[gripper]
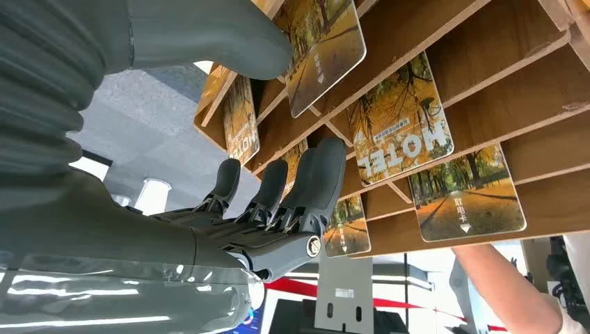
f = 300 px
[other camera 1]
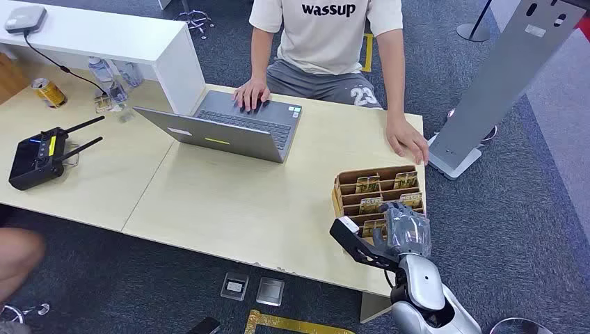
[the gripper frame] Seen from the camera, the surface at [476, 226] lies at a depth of 6 inches.
